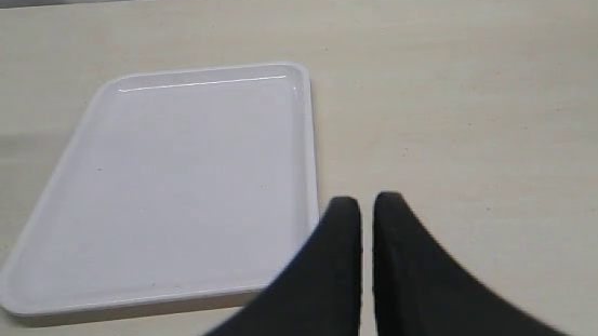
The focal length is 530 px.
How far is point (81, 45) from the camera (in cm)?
59.1
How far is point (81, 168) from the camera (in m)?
0.420
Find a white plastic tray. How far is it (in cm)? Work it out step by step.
Location: (178, 196)
Opposite edges: (40, 199), (315, 175)
Size in the image = √((315 − 40)² + (199 − 175)²) = 276 px
Actual size ≈ 19.6 cm
Distance = focal length × actual size / size in the image = 530 × 19.6 / 276 = 37.6 cm
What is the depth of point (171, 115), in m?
0.474
